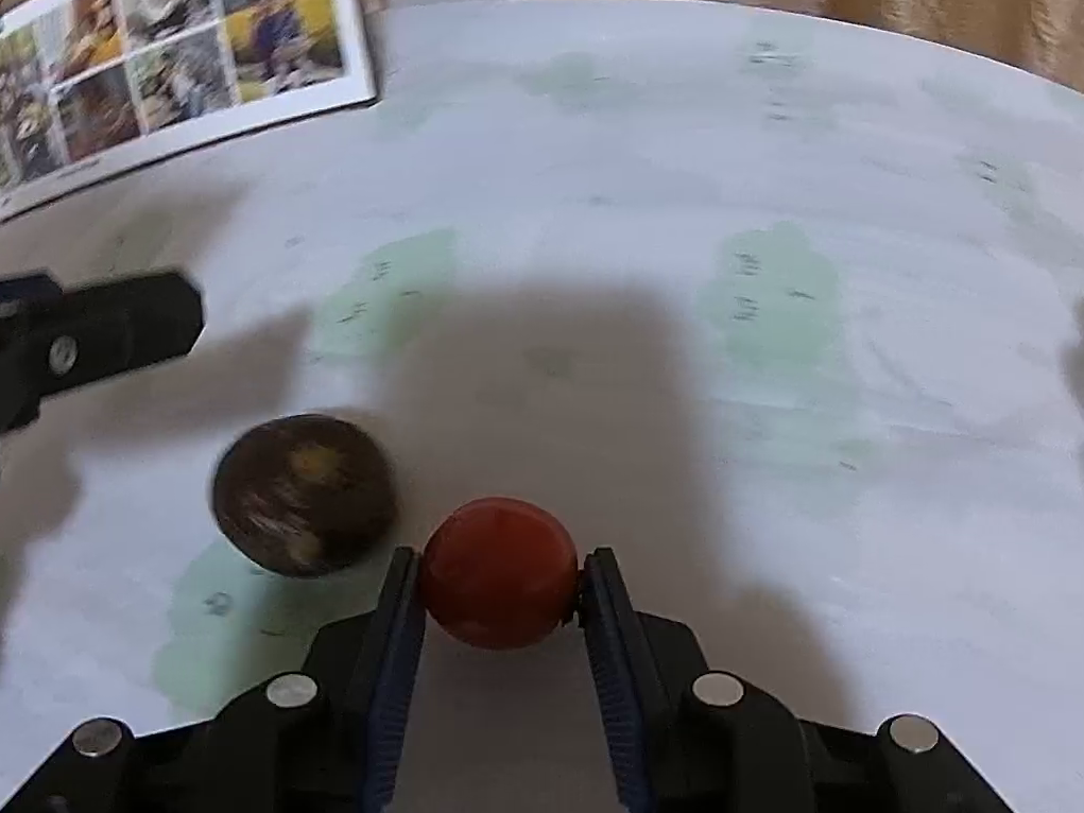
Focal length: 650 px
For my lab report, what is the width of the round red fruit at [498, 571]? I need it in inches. I'd estimate 1.1 in.
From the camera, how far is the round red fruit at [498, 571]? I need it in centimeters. Roughly 10.5 cm from the viewpoint.
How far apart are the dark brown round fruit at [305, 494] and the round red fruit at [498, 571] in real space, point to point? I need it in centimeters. They're about 4.7 cm apart.
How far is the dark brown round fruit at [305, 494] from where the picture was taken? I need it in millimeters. Its depth is about 129 mm.
